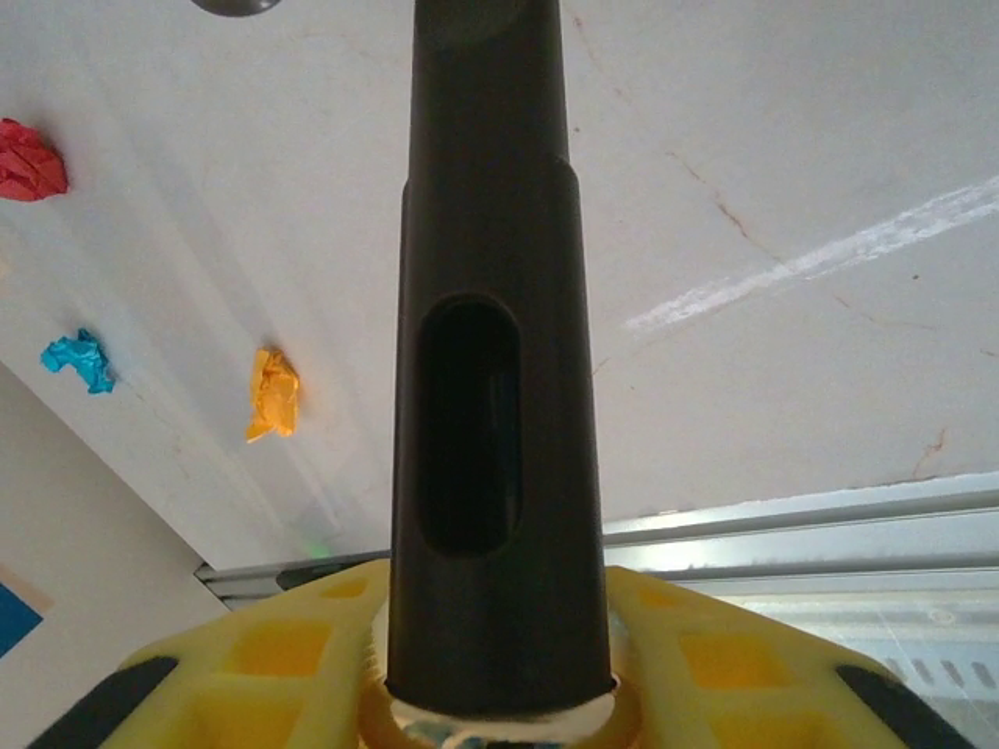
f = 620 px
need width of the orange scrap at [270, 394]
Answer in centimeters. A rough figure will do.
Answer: 3 centimeters.
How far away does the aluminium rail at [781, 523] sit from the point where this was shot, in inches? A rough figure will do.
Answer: 10 inches.
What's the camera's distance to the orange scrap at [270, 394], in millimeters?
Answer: 358 millimeters.
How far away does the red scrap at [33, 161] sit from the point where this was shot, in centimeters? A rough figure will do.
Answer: 33 centimeters.
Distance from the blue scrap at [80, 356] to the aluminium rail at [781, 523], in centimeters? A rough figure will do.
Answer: 48 centimeters.
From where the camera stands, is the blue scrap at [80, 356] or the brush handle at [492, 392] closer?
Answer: The brush handle.
